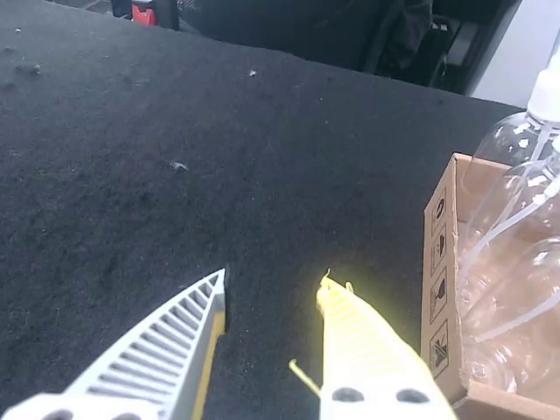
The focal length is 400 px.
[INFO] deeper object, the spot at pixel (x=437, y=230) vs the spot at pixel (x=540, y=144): spot at pixel (x=437, y=230)
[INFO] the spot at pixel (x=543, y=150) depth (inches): 7
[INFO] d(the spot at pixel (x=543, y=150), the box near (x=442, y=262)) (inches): 3
